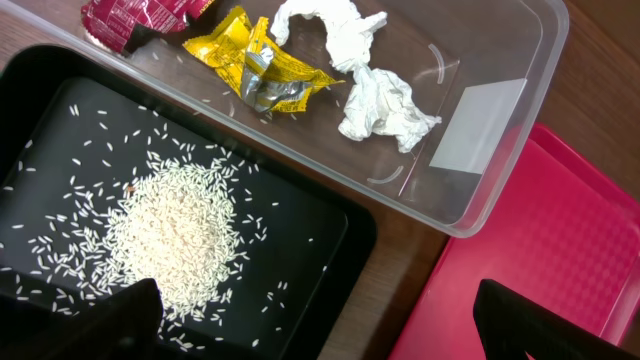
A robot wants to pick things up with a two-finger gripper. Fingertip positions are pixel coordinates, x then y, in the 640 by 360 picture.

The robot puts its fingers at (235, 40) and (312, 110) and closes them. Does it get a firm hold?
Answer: Yes

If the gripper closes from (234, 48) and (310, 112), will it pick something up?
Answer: Yes

